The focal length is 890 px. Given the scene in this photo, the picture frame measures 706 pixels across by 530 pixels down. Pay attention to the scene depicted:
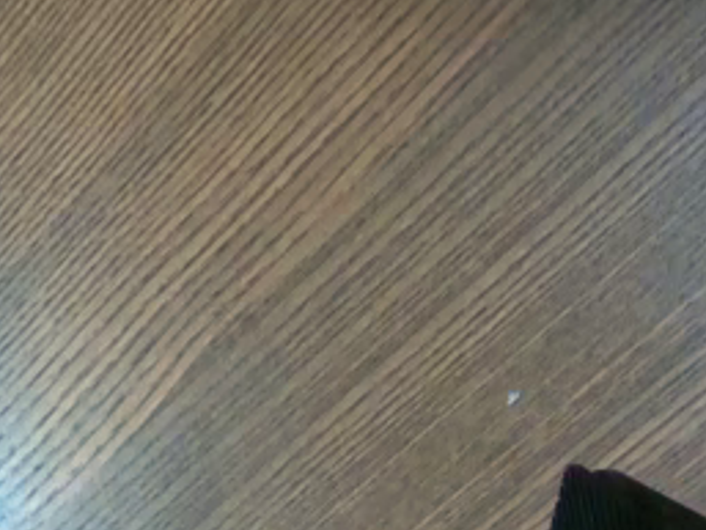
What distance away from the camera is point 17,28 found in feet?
0.701

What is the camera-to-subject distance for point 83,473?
0.764 feet

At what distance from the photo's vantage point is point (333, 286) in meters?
0.229

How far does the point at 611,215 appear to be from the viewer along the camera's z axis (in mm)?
229

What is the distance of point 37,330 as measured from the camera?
22.6 centimetres

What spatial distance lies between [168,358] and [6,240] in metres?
0.053

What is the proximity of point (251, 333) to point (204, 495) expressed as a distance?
4.5cm

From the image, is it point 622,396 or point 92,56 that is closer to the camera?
point 92,56

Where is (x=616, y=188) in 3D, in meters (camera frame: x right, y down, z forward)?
(0.060, -0.019, 0.228)

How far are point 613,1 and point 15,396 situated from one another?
0.178 meters

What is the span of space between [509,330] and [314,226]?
53 mm

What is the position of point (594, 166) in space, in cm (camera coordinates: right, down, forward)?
(5.5, -2.4, 22.7)

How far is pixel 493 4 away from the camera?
0.219m

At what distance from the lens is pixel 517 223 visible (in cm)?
22.8

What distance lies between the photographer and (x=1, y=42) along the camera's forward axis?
0.214m

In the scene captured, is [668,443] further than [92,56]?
Yes

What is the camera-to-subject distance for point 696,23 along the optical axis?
223mm

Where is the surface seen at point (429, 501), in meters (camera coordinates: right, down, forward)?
(0.017, 0.058, 0.238)

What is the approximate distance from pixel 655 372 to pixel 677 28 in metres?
0.081

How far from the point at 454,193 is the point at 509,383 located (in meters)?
0.048
